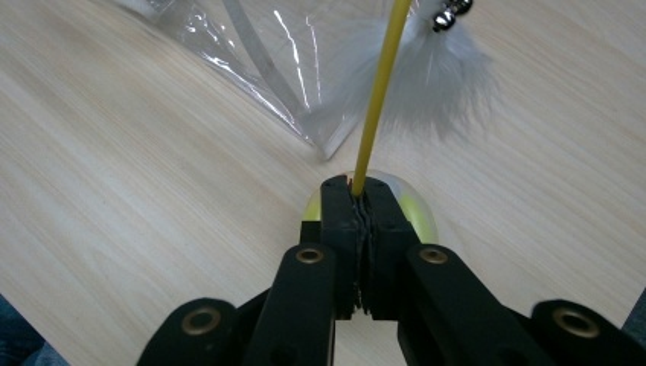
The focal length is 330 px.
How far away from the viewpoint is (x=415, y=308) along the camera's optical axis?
0.069 meters

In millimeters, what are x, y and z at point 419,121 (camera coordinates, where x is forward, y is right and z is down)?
(275, 81, -51)

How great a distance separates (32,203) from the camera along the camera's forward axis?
262 mm

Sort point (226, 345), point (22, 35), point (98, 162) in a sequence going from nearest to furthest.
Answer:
point (226, 345) < point (98, 162) < point (22, 35)

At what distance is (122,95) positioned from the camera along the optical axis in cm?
28.1

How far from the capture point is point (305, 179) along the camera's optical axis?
26.4 centimetres

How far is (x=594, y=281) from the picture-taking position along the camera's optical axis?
0.811ft

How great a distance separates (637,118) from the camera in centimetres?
27.5

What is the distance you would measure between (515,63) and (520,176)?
10.2 centimetres

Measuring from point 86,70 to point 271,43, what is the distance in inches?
6.45

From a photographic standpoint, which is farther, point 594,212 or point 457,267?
point 594,212

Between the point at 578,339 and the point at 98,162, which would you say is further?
the point at 98,162

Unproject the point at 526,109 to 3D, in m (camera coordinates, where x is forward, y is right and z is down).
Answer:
(0.277, 0.172, -0.062)

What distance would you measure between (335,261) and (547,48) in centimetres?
32.3

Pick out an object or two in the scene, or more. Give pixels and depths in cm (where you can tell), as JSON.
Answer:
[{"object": "thin yellow stick", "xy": [377, 92]}, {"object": "yellow dish", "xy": [419, 209]}, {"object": "bag", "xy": [252, 52], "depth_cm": 28.9}]

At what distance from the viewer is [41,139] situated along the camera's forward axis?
273 mm

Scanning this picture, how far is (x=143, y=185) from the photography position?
0.867 ft

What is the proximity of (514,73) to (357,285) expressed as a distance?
0.917 feet
